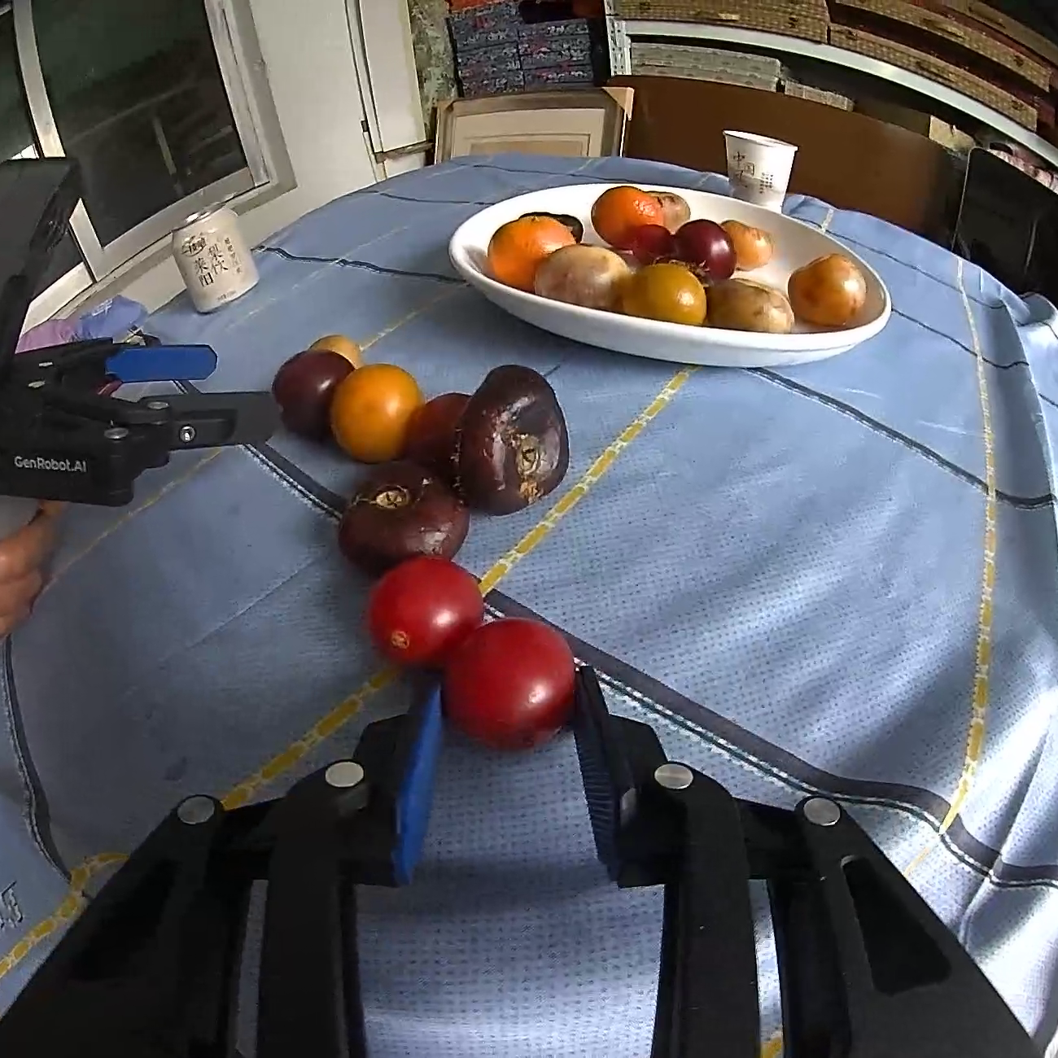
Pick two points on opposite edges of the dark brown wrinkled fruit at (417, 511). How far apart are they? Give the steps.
True size ≈ 4.0 cm
Endpoints: (339, 528), (462, 502)
Size in pixels = √((462 − 339)² + (528 − 502)²) = 126 px
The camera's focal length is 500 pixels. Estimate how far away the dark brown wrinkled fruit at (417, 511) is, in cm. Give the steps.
Distance = focal length × true size ÷ size in pixels = 500 × 4.0 ÷ 126 = 15.9 cm
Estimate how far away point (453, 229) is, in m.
0.36
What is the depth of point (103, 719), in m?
0.12
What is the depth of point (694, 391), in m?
0.20
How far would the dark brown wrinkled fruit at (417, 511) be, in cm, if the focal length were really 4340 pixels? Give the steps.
Distance = focal length × true size ÷ size in pixels = 4340 × 4.0 ÷ 126 = 137.8 cm
